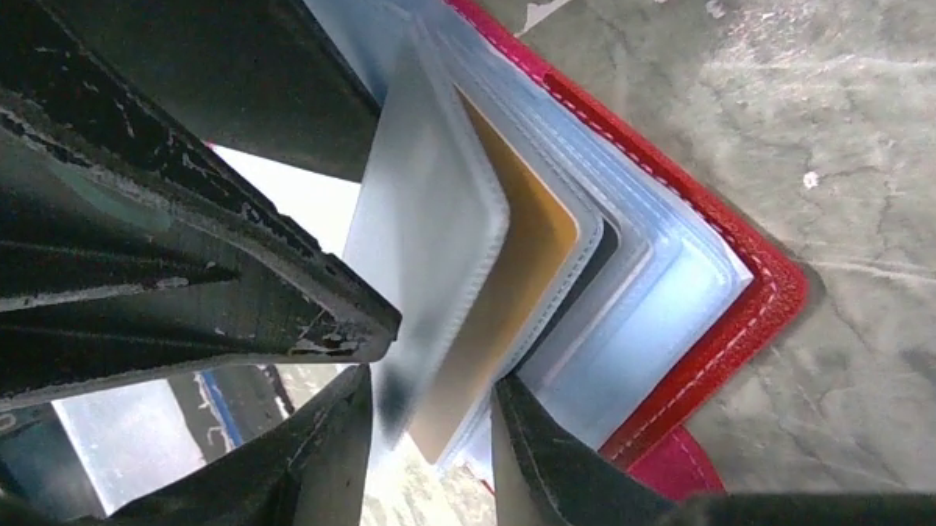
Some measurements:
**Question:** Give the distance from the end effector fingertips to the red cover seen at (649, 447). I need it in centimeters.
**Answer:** 4.8 cm.

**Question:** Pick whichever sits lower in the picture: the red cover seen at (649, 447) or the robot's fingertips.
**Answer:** The red cover seen at (649, 447).

